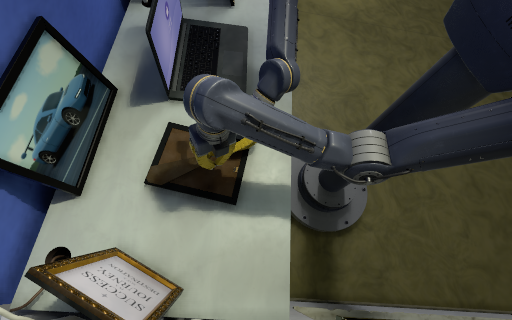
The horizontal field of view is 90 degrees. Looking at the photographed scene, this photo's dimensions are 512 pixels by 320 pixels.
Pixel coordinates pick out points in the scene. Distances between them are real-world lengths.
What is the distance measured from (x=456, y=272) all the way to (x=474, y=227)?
33.8 centimetres

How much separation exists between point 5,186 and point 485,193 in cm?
238.4

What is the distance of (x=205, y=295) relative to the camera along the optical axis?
596mm

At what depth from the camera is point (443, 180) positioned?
1.711 m

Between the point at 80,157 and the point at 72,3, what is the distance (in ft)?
1.316

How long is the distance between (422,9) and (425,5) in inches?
3.26

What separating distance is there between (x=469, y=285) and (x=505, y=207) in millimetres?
640

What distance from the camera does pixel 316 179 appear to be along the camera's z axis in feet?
4.675

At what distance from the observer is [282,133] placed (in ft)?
1.555

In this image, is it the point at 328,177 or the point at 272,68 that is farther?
the point at 328,177

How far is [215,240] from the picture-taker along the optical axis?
0.646 m

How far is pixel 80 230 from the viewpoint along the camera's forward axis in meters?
0.611

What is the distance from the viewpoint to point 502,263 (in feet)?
5.052

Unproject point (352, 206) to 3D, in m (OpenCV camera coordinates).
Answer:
(0.564, 0.272, 1.494)

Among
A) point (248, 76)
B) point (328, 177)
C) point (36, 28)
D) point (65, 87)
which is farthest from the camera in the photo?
point (328, 177)

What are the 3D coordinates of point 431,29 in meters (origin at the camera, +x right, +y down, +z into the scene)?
(1.598, -1.189, 2.329)

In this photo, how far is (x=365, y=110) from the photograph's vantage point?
1.849 metres

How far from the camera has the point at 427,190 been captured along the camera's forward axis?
65.46 inches

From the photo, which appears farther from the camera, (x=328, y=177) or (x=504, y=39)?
(x=328, y=177)

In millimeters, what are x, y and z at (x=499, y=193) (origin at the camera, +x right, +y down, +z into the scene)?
(1652, 227, 1735)

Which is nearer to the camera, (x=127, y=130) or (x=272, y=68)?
(x=272, y=68)

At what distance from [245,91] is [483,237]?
1.783 meters

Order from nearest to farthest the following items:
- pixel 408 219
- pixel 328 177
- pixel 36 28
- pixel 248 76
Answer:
pixel 36 28 → pixel 248 76 → pixel 328 177 → pixel 408 219
